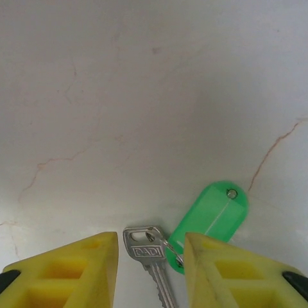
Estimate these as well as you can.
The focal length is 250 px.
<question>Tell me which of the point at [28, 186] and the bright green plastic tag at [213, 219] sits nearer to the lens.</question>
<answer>the bright green plastic tag at [213, 219]</answer>
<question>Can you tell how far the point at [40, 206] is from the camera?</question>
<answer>about 14.5 cm</answer>
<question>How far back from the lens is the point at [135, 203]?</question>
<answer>about 12.7 cm</answer>
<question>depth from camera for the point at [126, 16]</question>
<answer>about 10.9 cm</answer>
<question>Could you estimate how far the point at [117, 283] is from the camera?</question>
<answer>about 14.1 cm</answer>
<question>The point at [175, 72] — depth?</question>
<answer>about 10.9 cm</answer>
